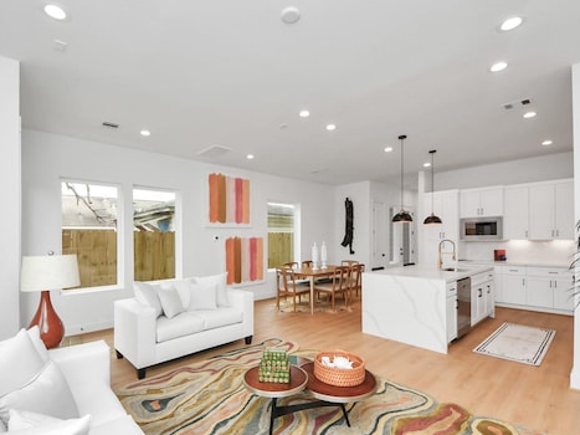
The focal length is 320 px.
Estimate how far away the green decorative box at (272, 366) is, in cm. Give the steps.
Endpoints: (274, 348), (274, 384)
Actual span ~ 24.7 cm
Span in the image = 384 - 348 = 36 px
Depth = focal length * actual span / span in the image = 320 * 24.7 / 36 = 219.6 cm
